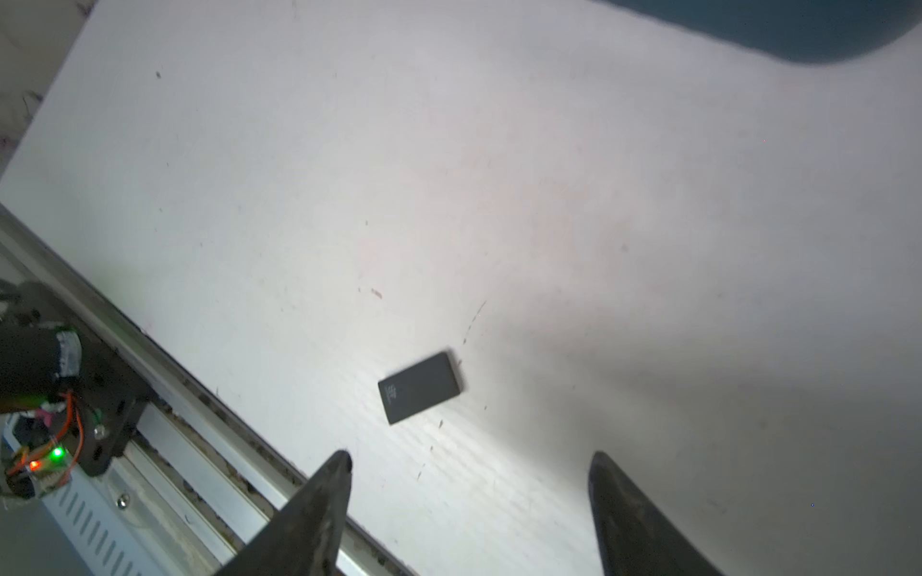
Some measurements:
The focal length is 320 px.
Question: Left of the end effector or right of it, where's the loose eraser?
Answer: Left.

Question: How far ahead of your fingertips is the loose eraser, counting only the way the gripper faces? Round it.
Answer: 0.08 m.

